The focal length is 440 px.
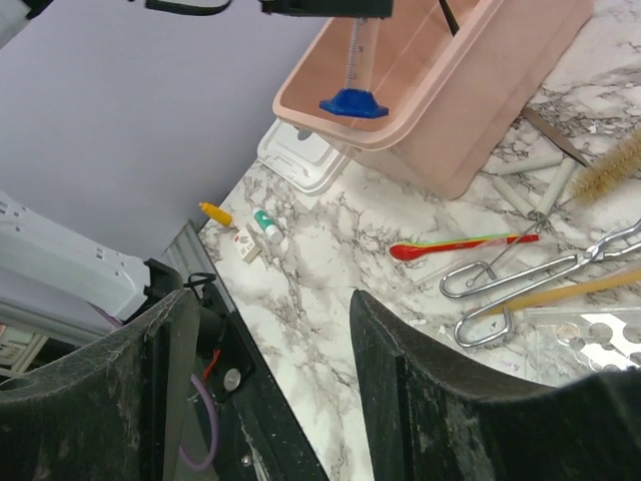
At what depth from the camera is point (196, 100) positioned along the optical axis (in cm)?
71.8

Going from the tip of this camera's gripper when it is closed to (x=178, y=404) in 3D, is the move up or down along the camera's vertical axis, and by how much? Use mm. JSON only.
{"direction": "down", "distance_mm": 27}

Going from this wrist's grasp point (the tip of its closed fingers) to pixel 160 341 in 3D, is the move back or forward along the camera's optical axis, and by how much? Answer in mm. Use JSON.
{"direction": "back", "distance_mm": 47}

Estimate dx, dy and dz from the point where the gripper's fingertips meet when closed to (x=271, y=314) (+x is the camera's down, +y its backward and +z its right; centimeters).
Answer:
(7.6, -41.5, -4.7)

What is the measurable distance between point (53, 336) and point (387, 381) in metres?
0.808

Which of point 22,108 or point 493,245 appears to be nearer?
point 493,245

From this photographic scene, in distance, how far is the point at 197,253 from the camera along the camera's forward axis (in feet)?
2.480

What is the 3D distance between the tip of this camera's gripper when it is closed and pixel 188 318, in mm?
29

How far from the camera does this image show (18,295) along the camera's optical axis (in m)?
0.680

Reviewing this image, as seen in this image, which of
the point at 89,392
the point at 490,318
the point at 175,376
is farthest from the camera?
the point at 490,318

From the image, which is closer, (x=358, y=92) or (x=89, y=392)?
(x=89, y=392)

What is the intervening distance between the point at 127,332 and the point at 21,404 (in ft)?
0.172

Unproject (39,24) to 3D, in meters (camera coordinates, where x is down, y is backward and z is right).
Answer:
(-0.299, -0.569, -0.389)

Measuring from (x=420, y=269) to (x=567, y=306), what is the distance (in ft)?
0.451

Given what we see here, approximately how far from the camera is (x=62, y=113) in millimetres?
631

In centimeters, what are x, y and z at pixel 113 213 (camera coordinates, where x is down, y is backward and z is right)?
(-4.7, -74.3, -36.7)

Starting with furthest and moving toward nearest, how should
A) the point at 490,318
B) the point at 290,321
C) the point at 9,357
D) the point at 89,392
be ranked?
1. the point at 9,357
2. the point at 290,321
3. the point at 490,318
4. the point at 89,392

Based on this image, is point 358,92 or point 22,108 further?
point 22,108

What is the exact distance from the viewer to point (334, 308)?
0.499 meters

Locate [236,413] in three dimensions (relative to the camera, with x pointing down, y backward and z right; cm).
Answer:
(20.9, -51.7, -10.2)

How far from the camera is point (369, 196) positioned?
0.543 metres

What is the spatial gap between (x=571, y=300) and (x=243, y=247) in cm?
42.9

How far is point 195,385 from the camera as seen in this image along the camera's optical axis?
56.0 centimetres

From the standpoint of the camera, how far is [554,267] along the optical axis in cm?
37.0

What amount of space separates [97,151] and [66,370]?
702mm

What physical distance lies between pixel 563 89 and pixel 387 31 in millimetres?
211

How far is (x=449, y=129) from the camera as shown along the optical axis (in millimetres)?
390
